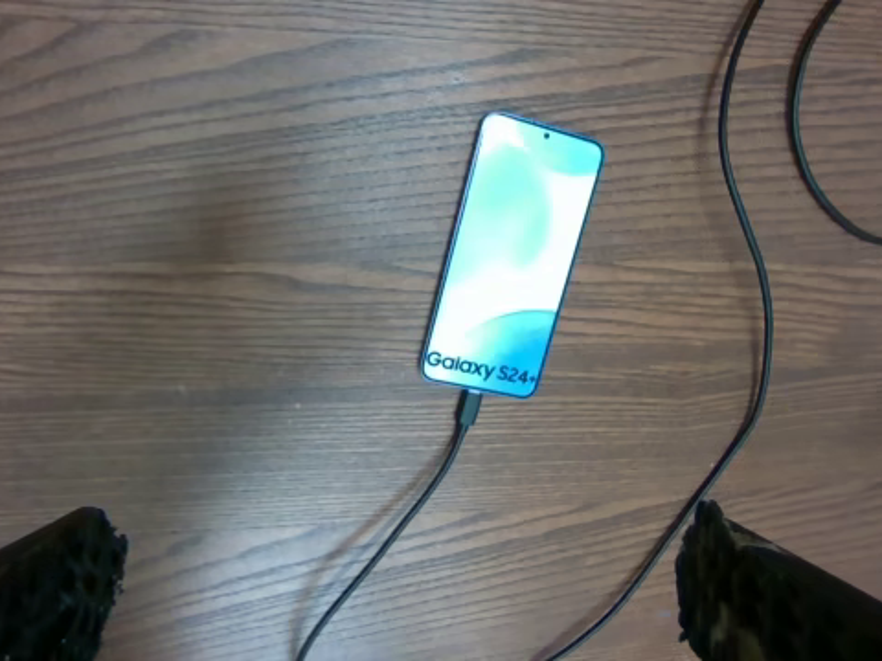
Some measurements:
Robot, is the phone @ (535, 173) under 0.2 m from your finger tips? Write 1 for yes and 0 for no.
0
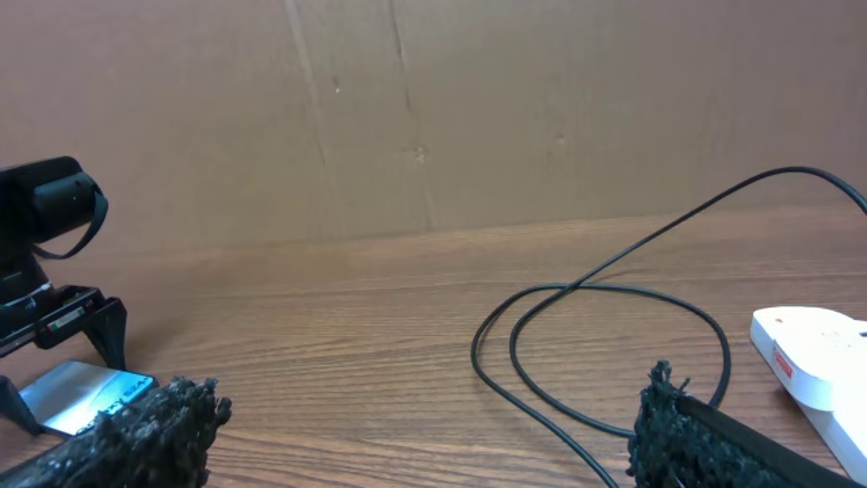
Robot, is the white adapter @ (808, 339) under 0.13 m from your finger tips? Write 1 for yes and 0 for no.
0
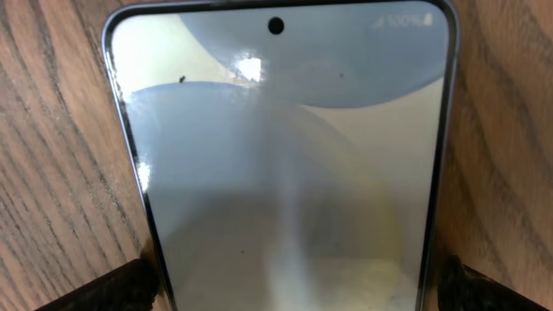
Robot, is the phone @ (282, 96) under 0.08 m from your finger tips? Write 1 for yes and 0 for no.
1
